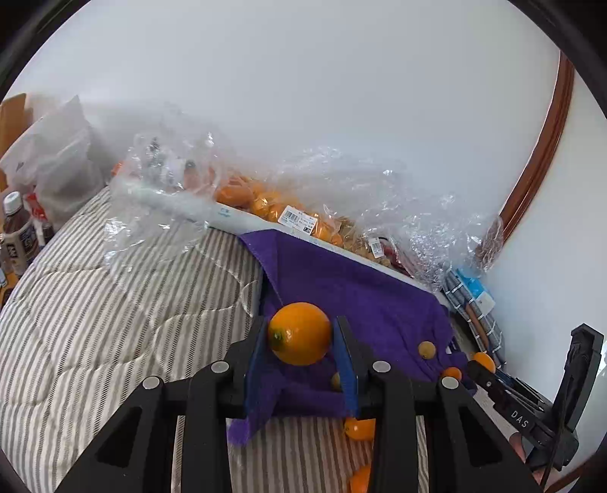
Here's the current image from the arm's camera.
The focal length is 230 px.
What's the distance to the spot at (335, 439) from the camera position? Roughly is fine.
about 16 cm
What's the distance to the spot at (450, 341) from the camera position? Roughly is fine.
about 32 cm
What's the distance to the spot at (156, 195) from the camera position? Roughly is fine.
about 22 cm
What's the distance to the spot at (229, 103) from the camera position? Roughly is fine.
about 33 cm
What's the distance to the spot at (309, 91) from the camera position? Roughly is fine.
about 33 cm
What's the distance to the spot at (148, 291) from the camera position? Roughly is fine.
about 19 cm
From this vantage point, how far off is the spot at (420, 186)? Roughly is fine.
about 43 cm
